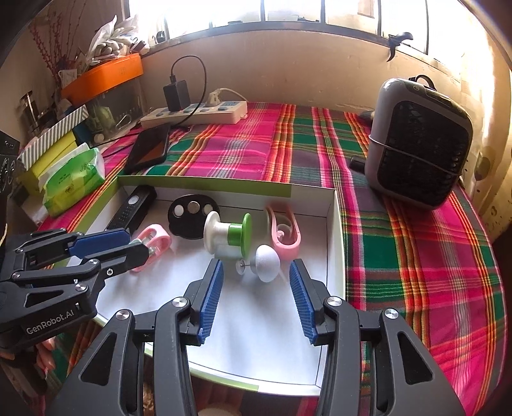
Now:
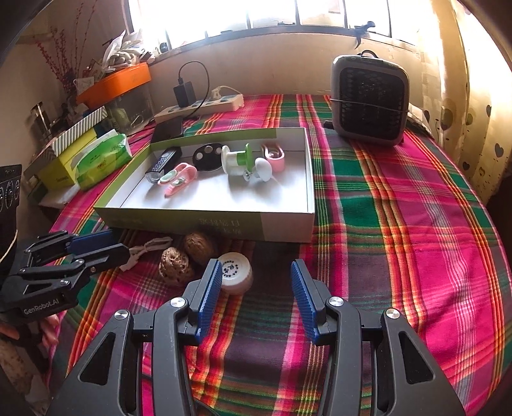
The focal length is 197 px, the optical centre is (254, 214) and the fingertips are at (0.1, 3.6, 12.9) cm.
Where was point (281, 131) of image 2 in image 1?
[298, 189]
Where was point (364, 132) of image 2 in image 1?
[404, 192]
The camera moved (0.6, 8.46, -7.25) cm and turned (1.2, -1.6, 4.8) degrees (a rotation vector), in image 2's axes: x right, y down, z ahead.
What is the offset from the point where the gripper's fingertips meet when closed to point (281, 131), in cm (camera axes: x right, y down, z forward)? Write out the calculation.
In image 1: (298, 189)
Lens distortion: too large to triangulate
Depth by eye: about 22.8 cm
Right of the camera: about 3.3 cm
Down from the camera: about -10.4 cm
Offset = (right, down, depth) - fingertips = (3.3, -10.4, 22.8) - (0.1, 3.6, 12.9) = (3.2, -14.0, 9.9) cm
Between the fingers? no
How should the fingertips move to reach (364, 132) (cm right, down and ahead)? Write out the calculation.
In image 1: (404, 192)
Lens distortion: too large to triangulate
Depth by eye: about 23.5 cm
Right of the camera: about 15.8 cm
Down from the camera: about -11.9 cm
Offset = (right, down, depth) - fingertips = (15.8, -11.9, 23.5) - (0.1, 3.6, 12.9) = (15.7, -15.5, 10.6) cm
Between the fingers? no
